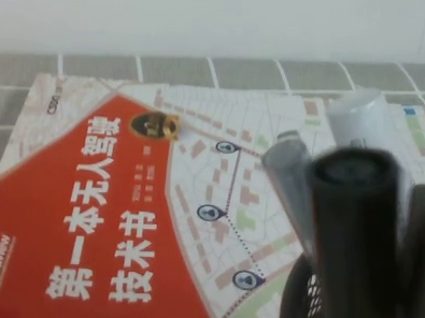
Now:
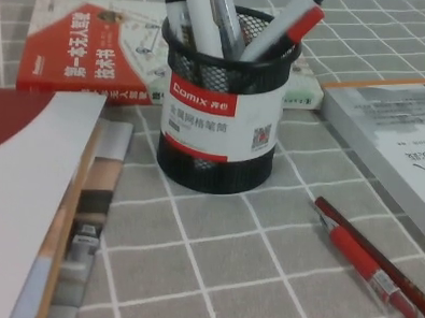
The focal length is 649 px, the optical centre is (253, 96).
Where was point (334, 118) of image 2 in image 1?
out of view
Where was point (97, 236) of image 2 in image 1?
out of view
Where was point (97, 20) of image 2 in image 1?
[131, 136]
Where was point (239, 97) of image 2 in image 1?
out of view
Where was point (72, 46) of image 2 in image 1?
[76, 205]
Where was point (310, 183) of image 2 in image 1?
out of view
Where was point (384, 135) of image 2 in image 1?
out of view
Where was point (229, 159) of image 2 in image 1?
out of view
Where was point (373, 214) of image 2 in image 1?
out of view
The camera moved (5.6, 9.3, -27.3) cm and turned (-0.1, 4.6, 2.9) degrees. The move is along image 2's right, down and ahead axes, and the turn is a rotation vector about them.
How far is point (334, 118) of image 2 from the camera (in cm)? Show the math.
In image 1: out of view, so can't triangulate
Estimated depth ≈ 53.7 cm
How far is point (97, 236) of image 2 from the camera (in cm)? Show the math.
In image 1: out of view, so can't triangulate
Estimated depth ≈ 38.1 cm
